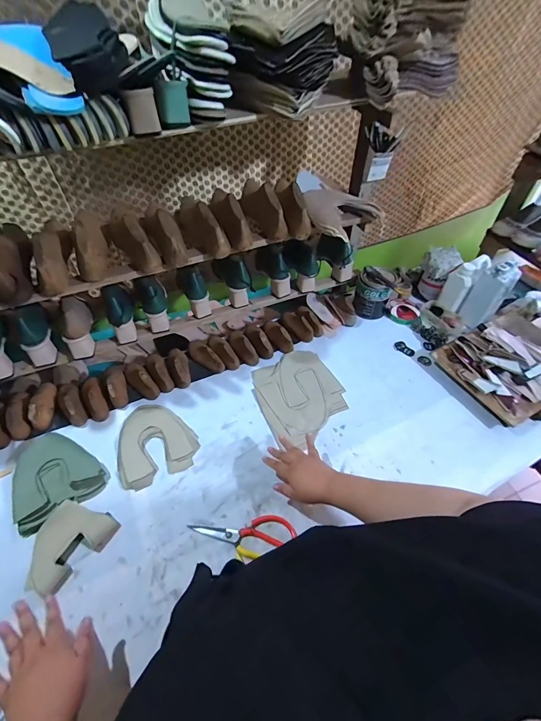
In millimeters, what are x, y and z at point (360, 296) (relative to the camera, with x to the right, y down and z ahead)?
(281, -200, 1031)

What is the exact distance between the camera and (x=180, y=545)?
658mm

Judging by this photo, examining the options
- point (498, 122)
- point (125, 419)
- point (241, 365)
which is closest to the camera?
point (125, 419)

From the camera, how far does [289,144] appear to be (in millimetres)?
1009

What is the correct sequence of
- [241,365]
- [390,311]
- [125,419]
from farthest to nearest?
1. [390,311]
2. [241,365]
3. [125,419]

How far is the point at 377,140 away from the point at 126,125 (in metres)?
0.586

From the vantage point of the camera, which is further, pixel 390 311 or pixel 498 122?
pixel 498 122

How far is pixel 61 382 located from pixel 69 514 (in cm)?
39.5

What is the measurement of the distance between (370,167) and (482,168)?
0.944 m

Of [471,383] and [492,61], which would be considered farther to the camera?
[492,61]

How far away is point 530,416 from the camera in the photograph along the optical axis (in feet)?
2.688

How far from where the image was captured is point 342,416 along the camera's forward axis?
2.760 ft

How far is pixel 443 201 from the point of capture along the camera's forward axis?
4.775ft

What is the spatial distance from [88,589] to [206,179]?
40.81 inches

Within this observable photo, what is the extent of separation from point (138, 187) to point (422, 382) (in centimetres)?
95.6

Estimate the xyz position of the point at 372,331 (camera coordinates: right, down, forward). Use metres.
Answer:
(0.320, -0.093, 1.039)

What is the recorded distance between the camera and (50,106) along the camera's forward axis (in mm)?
451

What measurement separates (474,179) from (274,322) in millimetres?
1203

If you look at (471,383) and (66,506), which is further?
(471,383)

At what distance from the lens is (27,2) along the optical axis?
0.617 metres

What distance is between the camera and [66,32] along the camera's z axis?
0.475 m

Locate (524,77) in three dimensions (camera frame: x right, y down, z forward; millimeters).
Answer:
(909, -1016, 1170)

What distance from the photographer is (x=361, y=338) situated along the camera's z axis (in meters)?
1.020
